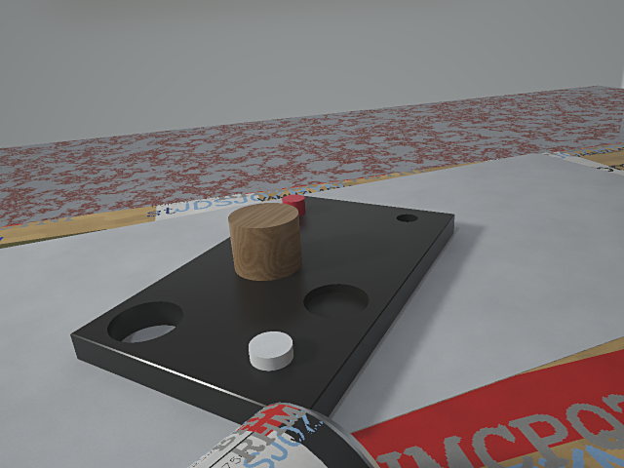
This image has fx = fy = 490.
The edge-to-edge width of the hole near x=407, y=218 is 1.5 cm.
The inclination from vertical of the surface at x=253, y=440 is 74°.
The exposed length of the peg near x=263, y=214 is 3.1 cm.
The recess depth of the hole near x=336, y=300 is 0.5 cm.
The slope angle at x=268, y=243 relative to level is 90°.
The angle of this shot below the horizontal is 23°.
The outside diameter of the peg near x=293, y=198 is 1.7 cm.
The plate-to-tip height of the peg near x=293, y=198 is 1.2 cm.
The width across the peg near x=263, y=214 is 3.9 cm.
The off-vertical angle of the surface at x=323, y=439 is 76°.
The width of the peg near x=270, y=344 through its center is 1.8 cm.
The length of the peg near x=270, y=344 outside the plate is 0.6 cm.
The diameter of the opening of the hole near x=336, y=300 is 3.2 cm.
